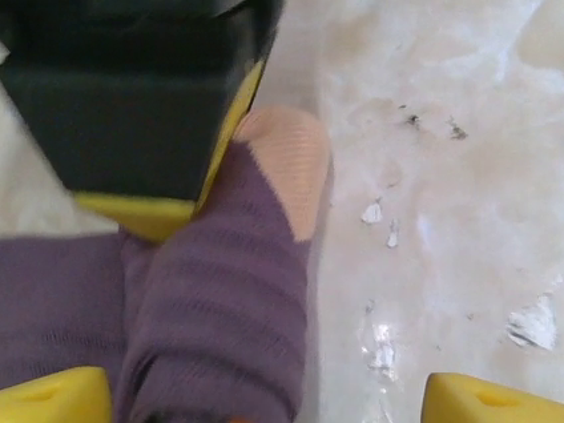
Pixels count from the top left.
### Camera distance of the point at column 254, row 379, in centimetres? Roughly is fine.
11 cm

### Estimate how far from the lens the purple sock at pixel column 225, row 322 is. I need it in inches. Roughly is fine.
4 in

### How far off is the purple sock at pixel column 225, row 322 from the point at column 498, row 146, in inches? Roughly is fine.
5 in

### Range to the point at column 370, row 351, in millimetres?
152 mm

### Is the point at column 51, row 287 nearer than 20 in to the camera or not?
Yes

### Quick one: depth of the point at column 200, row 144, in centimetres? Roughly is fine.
12 cm

